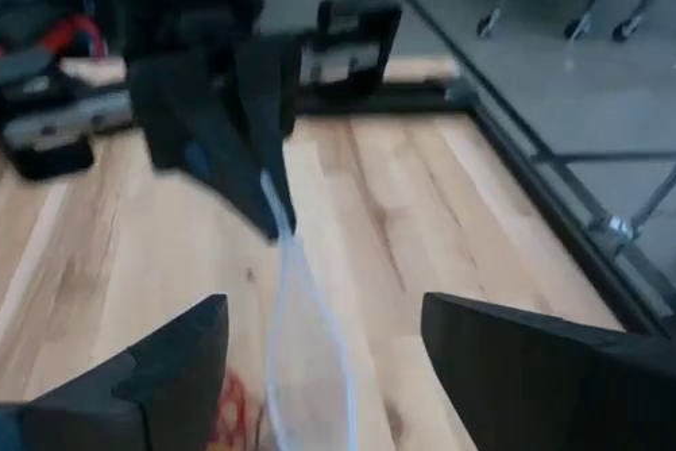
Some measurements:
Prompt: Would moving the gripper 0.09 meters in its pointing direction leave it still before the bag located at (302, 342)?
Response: yes

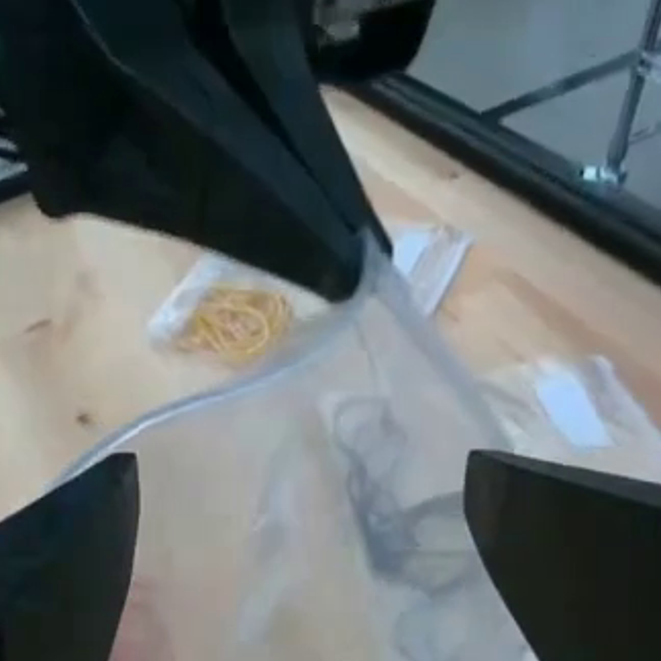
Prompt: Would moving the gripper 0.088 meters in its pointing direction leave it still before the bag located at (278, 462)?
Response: yes

